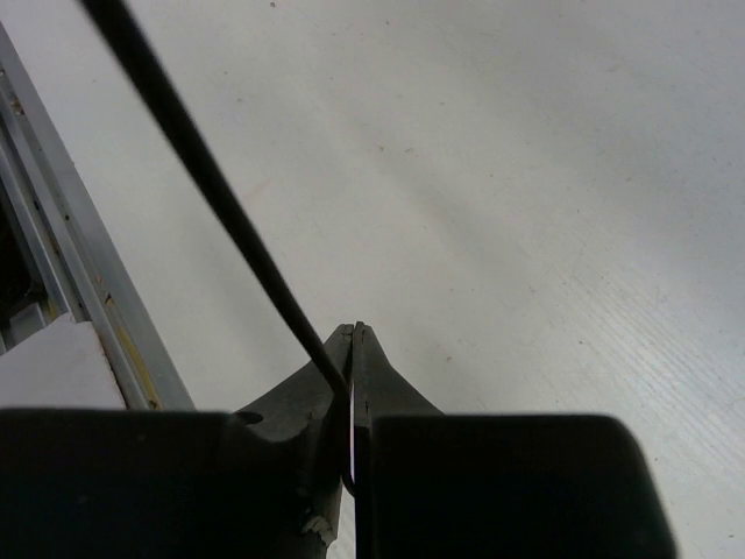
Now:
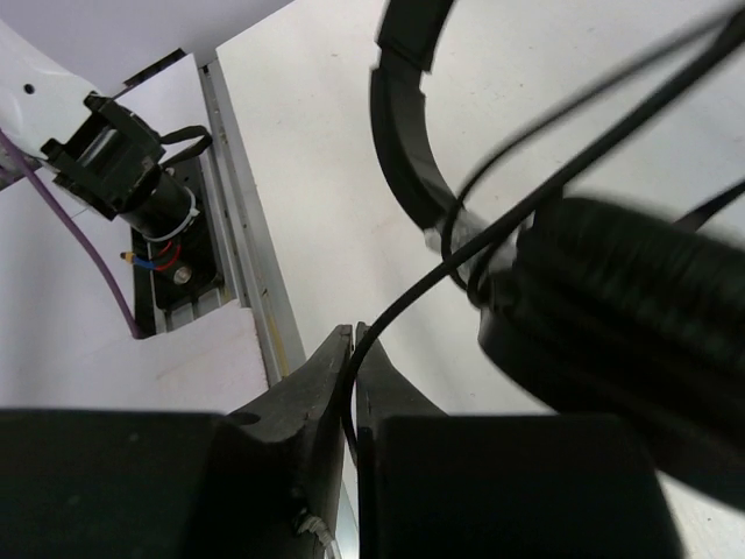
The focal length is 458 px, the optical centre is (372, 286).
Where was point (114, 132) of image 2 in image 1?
moved
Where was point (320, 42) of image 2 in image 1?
out of view
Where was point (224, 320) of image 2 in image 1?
[53, 343]
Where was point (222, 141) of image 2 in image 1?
[16, 111]
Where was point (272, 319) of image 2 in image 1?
[124, 331]
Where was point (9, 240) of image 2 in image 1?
out of view
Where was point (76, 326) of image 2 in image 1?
out of view
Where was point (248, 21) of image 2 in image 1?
out of view
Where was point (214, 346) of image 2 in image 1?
[45, 380]
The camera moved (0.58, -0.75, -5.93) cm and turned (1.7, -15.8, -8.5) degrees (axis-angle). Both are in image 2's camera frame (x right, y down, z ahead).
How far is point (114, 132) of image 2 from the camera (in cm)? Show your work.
Match in image 1: it moved, so can't triangulate
Estimated depth ≈ 35.8 cm
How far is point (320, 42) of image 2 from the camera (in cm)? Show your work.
Match in image 1: out of view, so can't triangulate
Estimated depth ≈ 54.0 cm
